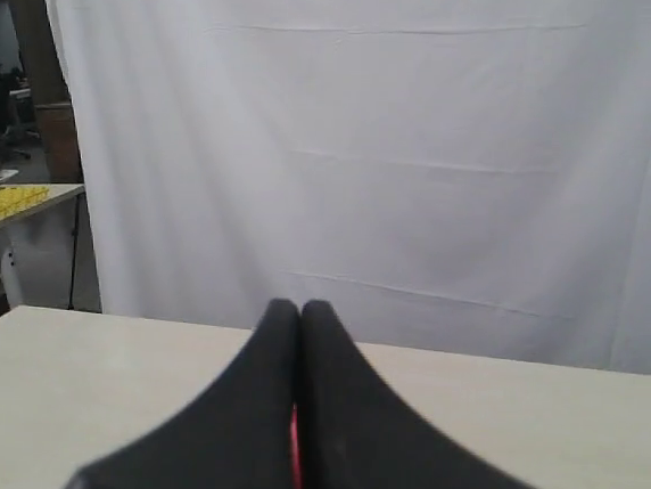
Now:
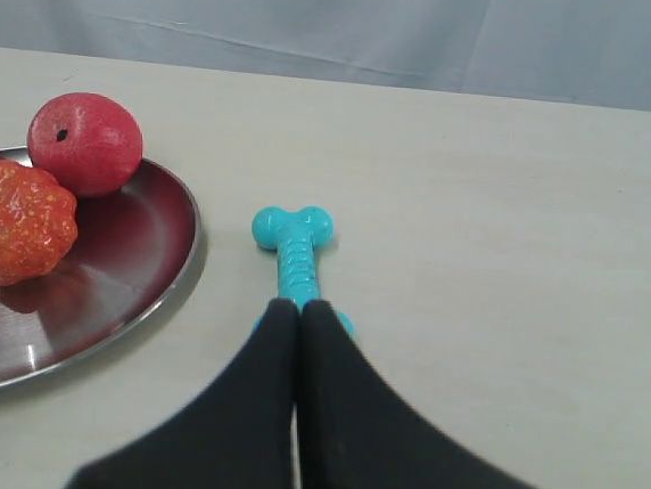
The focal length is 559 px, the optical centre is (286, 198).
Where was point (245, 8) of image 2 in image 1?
[397, 262]
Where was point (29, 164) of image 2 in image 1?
hidden
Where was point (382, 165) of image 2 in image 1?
[539, 455]
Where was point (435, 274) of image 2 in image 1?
out of view
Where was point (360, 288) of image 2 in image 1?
out of view
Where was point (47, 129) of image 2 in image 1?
hidden
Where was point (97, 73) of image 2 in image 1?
hidden
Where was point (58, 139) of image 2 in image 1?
hidden
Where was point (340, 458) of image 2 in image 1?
on the gripper
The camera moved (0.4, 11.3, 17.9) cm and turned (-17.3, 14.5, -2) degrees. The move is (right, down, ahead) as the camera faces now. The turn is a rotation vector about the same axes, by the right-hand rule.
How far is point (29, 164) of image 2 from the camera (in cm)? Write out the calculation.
Same point in image 1: hidden, so can't triangulate
Depth by eye ≈ 48.3 cm
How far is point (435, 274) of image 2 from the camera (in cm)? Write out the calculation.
Same point in image 1: out of view, so can't triangulate
Depth by eye ≈ 41.0 cm
